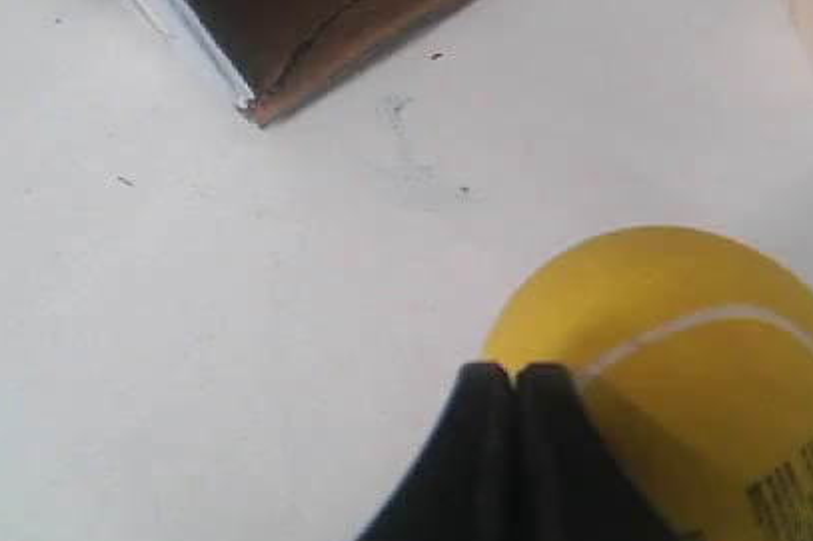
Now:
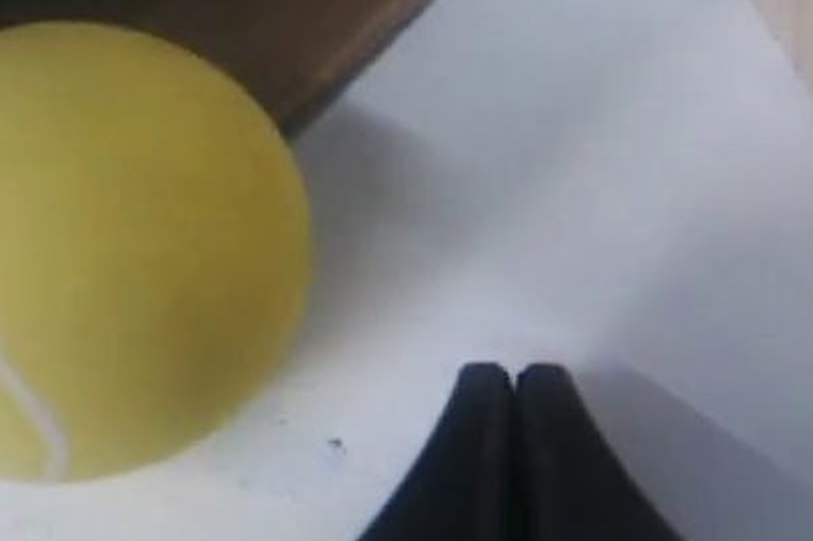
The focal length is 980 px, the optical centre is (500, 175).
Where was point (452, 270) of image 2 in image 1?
[548, 108]
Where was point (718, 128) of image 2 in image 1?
[732, 45]
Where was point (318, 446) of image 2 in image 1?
[453, 188]
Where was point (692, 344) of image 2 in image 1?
[694, 160]
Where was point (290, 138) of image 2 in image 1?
[445, 21]
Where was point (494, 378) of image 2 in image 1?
on the gripper
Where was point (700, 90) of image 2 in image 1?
[725, 22]
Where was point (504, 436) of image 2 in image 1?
on the gripper
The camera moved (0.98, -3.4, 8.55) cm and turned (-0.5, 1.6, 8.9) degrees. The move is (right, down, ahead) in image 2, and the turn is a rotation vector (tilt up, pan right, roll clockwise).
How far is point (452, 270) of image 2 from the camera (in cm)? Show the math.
Same point in image 1: (548, 108)
Lens distortion: small
Without the rotation = (548, 108) rotated by (0.5, -1.6, -8.9) degrees = (509, 95)
Parallax in y = 95 − 270 = -175 px
Pixels from centre = 95 − 175 = -80 px
Depth = (focal length × move down − pixels from centre × move ahead) ÷ parallax = (980 × (-3.4) − (-80) × 8.55) ÷ (-175) = (-3332 − (-684)) ÷ (-175) = -2648 ÷ (-175) = 15.1 cm
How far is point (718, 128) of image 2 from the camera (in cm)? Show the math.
Same point in image 1: (732, 45)
Lens distortion: small
Without the rotation = (732, 45) rotated by (0.5, -1.6, -8.9) degrees = (680, 5)
Parallax in y = 5 − 128 = -123 px
Pixels from centre = 5 − 175 = -170 px
Depth = (focal length × move down − pixels from centre × move ahead) ÷ parallax = (980 × (-3.4) − (-170) × 8.55) ÷ (-123) = (-3332 − (-1453.5)) ÷ (-123) = -1878.5 ÷ (-123) = 15.3 cm
